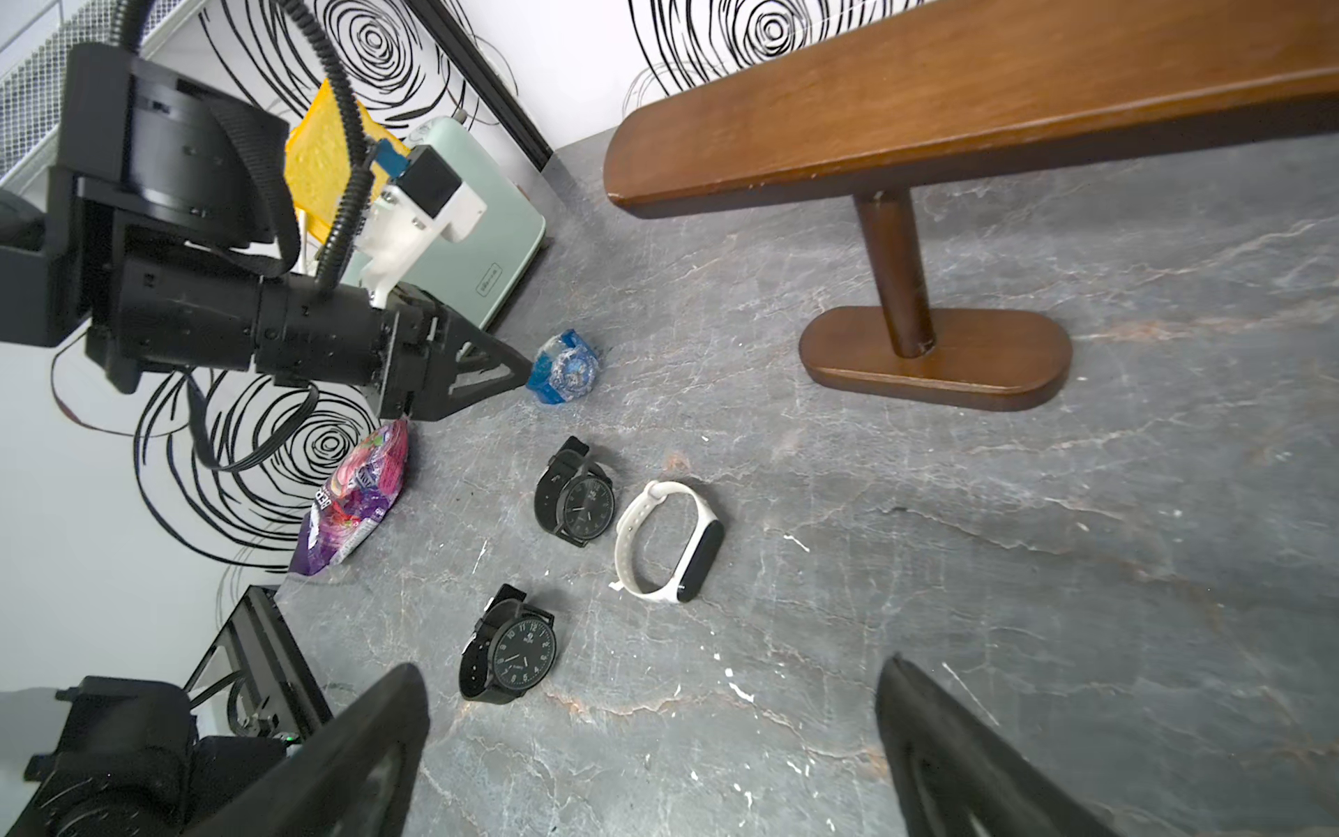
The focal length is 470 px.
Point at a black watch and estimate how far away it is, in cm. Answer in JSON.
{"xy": [574, 492], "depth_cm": 30.3}
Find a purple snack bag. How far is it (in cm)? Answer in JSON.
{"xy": [351, 503], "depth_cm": 48.2}
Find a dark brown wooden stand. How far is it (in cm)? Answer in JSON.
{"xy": [978, 358], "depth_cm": 22.5}
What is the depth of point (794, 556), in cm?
24.4
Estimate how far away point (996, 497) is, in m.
0.209
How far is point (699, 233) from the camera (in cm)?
42.7
